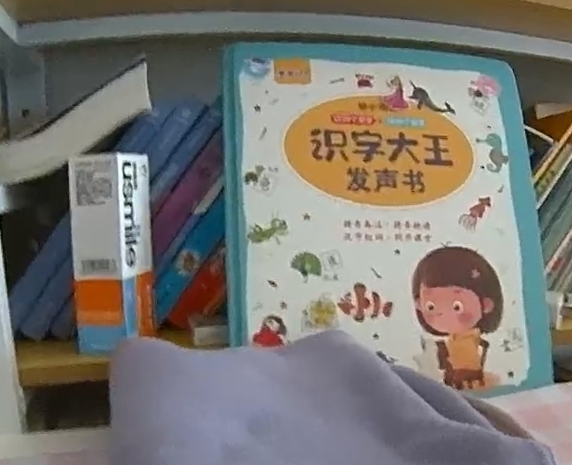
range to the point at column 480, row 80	532 mm.
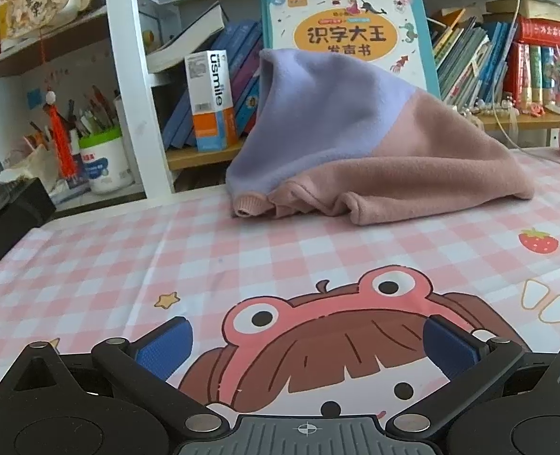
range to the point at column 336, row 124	369 mm.
